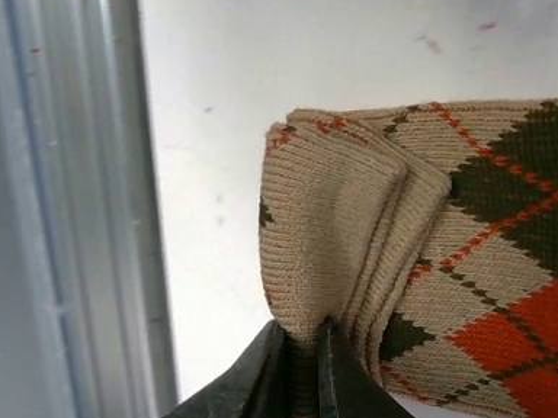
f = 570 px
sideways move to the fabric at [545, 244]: right: 5 centimetres
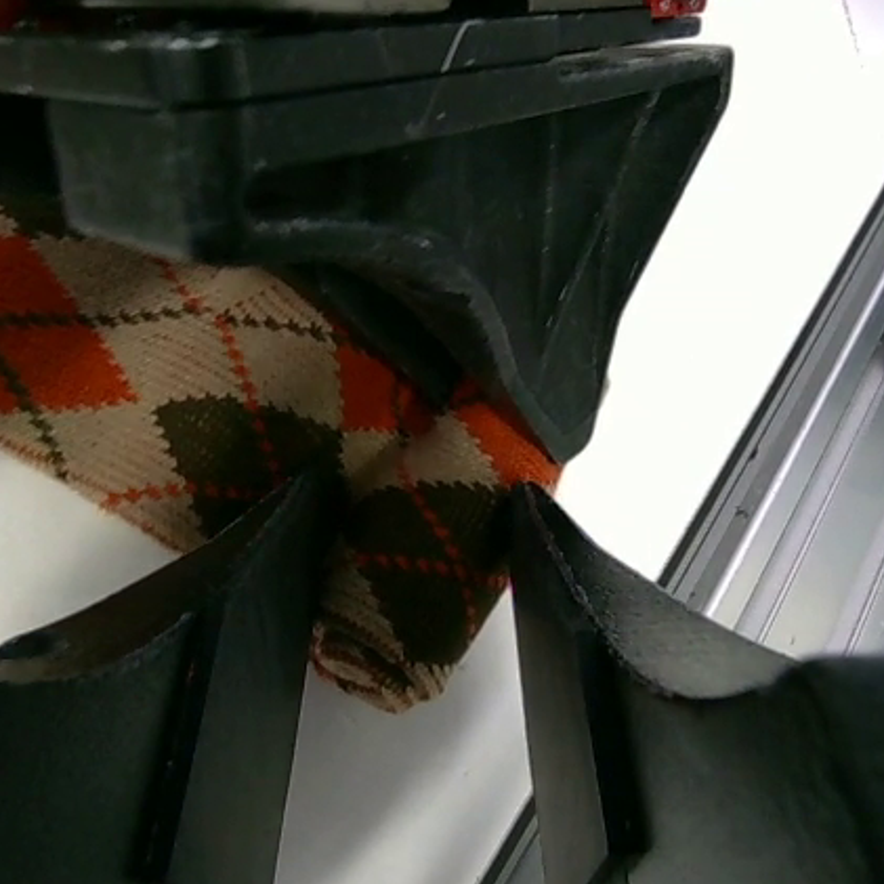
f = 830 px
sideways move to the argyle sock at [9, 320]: left: 7 centimetres
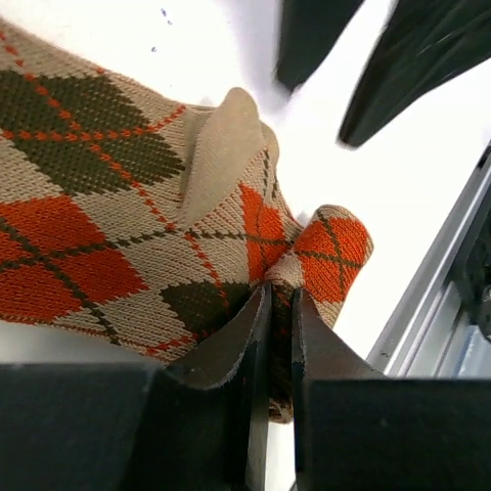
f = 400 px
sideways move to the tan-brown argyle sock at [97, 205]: left: 5 centimetres
